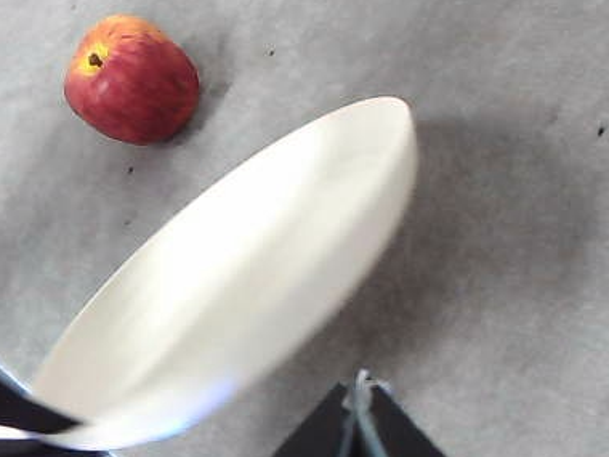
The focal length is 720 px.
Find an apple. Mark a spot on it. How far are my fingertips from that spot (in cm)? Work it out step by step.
Where the fingertips would meet: at (364, 398), depth: about 13.4 cm
Apple: at (130, 80), depth: about 41.7 cm
Ahead = object depth - fingertip depth = 41.7 - 13.4 = 28.3 cm
Right of the fingertips: about -13.5 cm
Down from the fingertips: about -12.8 cm
Total distance = sqrt(ahead^2 + right^2 + down^2) = sqrt(28.3^2 + (-13.5)^2 + (-12.8)^2) = 33.9 cm
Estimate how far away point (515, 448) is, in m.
0.31
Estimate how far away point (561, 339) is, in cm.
31.5
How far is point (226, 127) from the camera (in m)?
0.45
